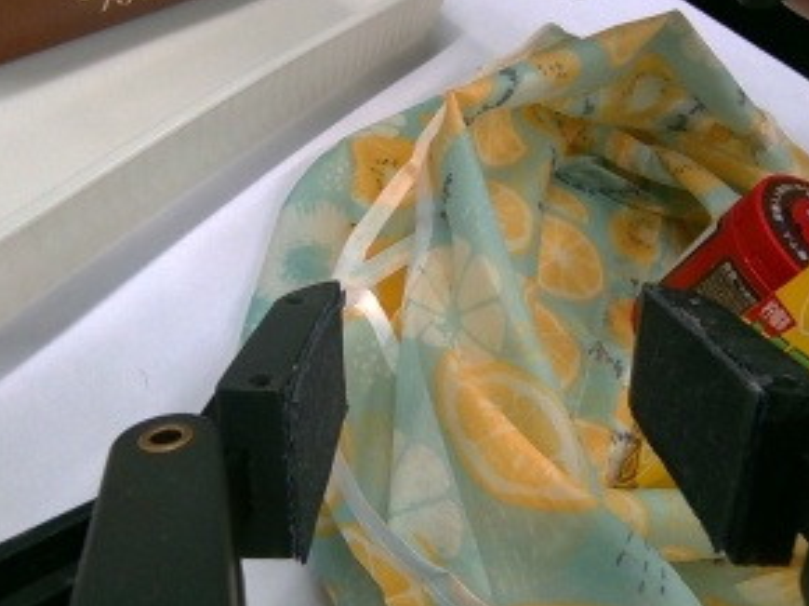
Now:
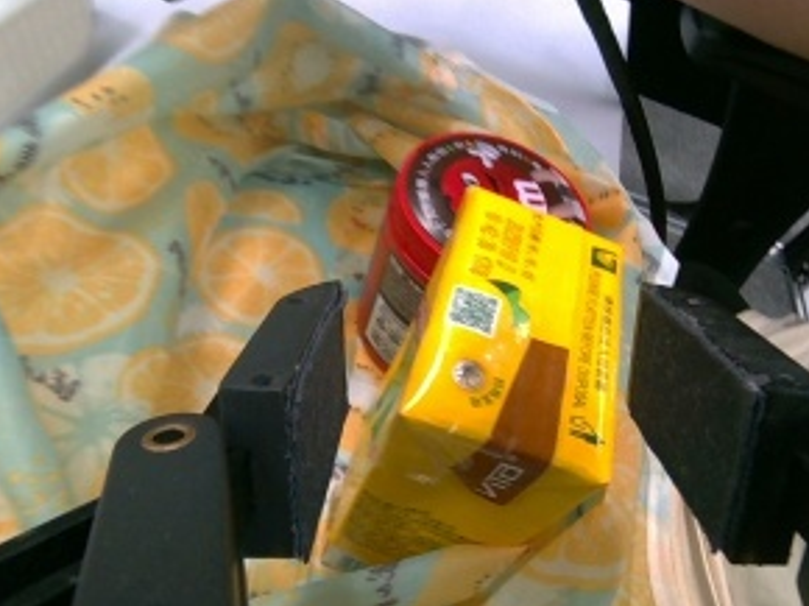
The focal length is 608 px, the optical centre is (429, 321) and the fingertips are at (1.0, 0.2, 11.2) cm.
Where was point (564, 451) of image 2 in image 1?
out of view
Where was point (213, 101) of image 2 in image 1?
[568, 102]
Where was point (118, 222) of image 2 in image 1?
[496, 174]
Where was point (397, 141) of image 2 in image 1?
[701, 174]
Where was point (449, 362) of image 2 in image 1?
out of view
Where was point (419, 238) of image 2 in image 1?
[776, 251]
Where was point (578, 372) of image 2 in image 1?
out of view
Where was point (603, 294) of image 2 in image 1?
out of view
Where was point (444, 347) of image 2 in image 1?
out of view
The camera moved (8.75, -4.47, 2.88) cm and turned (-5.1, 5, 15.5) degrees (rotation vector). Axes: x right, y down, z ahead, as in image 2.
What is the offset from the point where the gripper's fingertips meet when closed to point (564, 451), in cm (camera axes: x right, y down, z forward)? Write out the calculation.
Same point in image 1: out of view, so can't triangulate
Depth by eye: about 10.8 cm
Right of the camera = (x - centre x) * depth / focal length = (564 - 429) * 10.8 / 608 = 2.4 cm
Down from the camera = (y - centre y) * depth / focal length = (451 - 321) * 10.8 / 608 = 2.3 cm
Offset = (right, down, depth) - fingertips = (2.4, 2.3, 10.8) - (1.0, 0.2, 11.2) = (1.4, 2.1, -0.4) cm
Between the fingers? no
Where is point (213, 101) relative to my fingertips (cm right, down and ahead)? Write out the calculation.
Same point in image 1: (568, 102)
Lens distortion: small
With the camera's turn undone = (568, 102) rotated by (5.1, -5, -15.5) degrees = (446, 19)
Parallax in x = 446 - 213 = 233 px
Pixels from centre = 446 - 429 = 17 px
Depth = (focal length * move right - pixels from centre * move ahead) / parallax = (608 * 8.75 - 17 * 2.88) / 233 = (5320 - 48.96) / 233 = 5271.04 / 233 = 22.6 cm
Right of the camera = (x - centre x) * depth / focal length = (213 - 429) * 22.6 / 608 = -8.0 cm
Down from the camera = (y - centre y) * depth / focal length = (101 - 321) * 22.6 / 608 = -8.2 cm
Offset = (right, down, depth) - fingertips = (-8.0, -8.2, 22.6) - (1.0, 0.2, 11.2) = (-9.0, -8.4, 11.4) cm
Between the fingers? no
